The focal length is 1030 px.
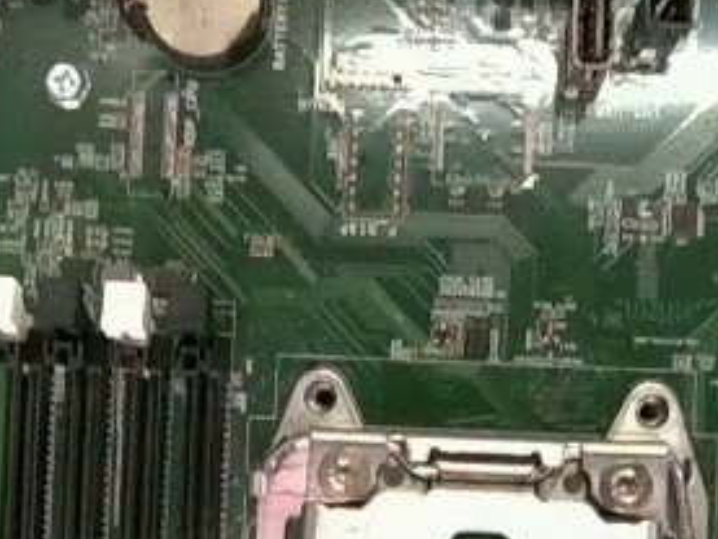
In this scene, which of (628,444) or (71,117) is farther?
(71,117)

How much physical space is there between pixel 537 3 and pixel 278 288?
66 millimetres

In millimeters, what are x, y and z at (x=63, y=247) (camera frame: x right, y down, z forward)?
(-51, -3, 182)

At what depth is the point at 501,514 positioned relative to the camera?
0.537 feet

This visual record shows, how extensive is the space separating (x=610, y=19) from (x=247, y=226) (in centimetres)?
6.9

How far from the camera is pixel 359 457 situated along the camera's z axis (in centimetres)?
16.8

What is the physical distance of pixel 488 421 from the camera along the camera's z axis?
6.78 inches

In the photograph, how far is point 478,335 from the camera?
0.572ft

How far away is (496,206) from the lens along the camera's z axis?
0.582 feet

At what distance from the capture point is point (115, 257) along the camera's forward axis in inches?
7.14

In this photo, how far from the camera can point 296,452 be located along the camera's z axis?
17.0cm

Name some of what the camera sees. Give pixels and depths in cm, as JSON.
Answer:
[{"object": "cpu cover", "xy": [377, 509], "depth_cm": 16.5}]

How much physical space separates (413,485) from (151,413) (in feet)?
0.15

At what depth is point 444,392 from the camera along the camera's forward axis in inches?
6.83

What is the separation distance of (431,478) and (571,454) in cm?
2.3

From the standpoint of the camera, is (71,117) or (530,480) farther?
(71,117)

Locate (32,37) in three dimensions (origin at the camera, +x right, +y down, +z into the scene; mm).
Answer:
(-56, -40, 188)
